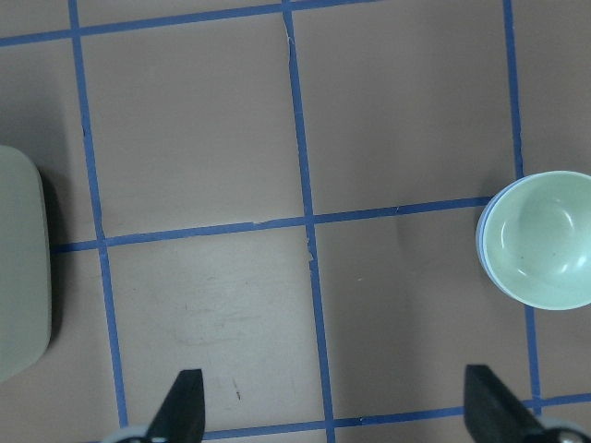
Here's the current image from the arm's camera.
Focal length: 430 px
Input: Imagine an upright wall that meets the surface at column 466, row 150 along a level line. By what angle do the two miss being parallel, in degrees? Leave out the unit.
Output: 90
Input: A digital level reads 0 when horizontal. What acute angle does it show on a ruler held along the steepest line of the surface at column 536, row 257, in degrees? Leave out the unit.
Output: 11
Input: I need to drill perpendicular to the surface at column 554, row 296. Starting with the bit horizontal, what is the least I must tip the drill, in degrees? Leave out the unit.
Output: 17
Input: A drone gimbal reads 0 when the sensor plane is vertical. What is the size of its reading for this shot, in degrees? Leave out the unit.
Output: 87
